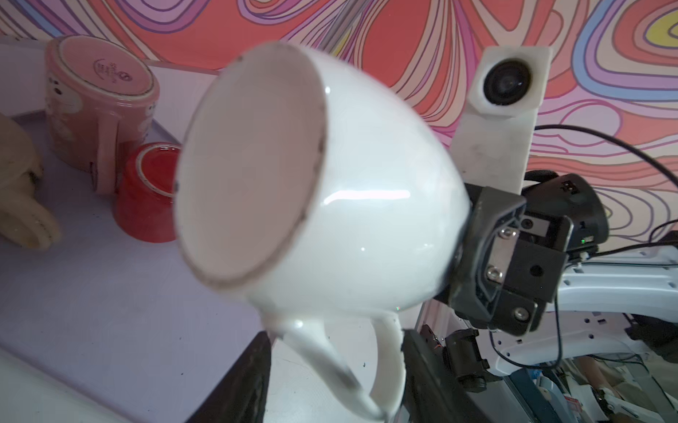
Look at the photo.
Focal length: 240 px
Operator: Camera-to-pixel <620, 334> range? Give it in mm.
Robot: Approximately 311 mm
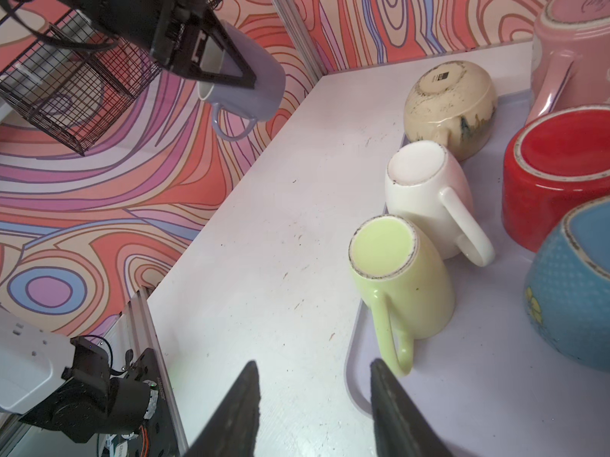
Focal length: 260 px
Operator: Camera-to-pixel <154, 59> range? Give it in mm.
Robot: Approximately 221 mm
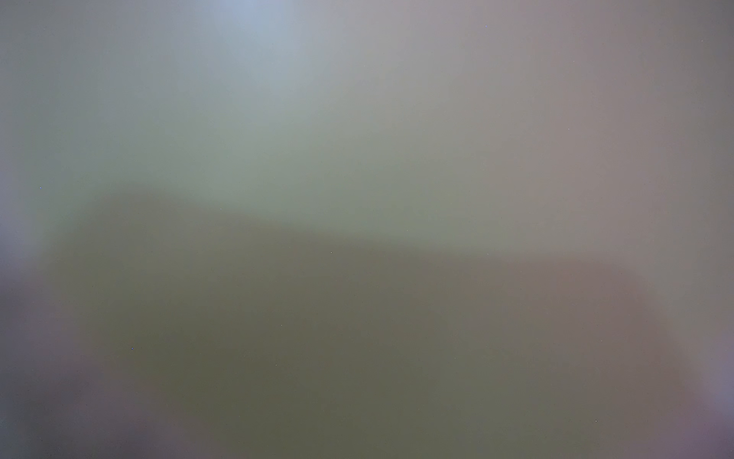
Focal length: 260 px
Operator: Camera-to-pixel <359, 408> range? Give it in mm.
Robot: Approximately 37 mm
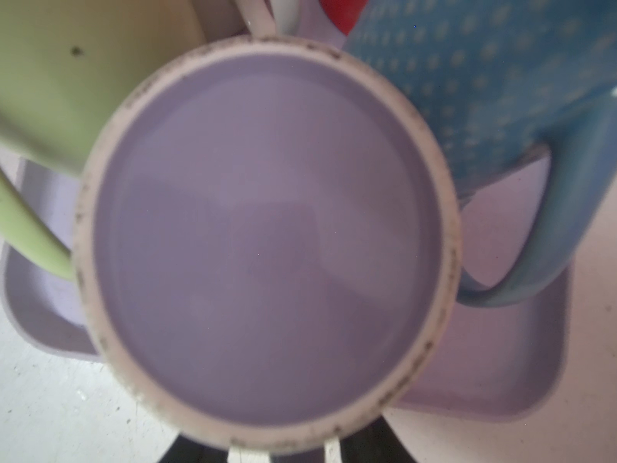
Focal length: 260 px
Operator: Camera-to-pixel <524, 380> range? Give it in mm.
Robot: Approximately 145 mm
